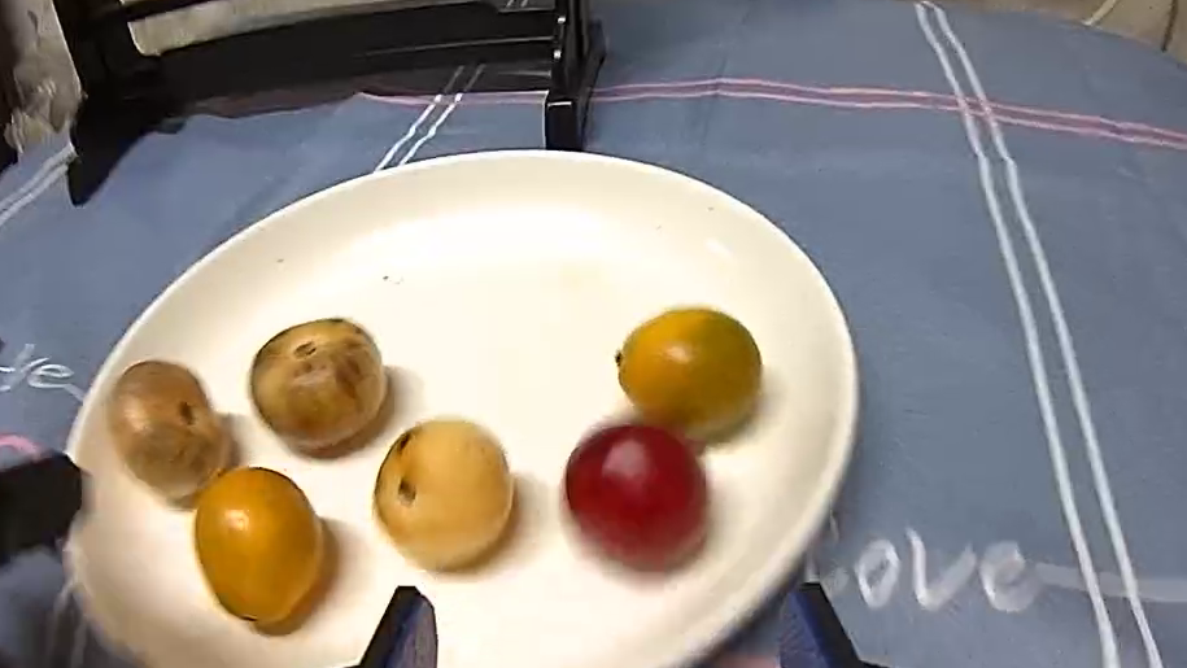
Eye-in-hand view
is a 5 centimetres opening between the fingers too small for the small red glossy fruit @ 633,483? True or false?
Answer:
false
With respect to the image's vertical axis, is the white round ceramic plate @ 496,278 displaced down or up from the small red glossy fruit @ 633,483?
Answer:
up
Which is true of the white round ceramic plate @ 496,278 compared with the small red glossy fruit @ 633,483: it is farther from the camera, or it is closer to the camera?
Answer:
farther
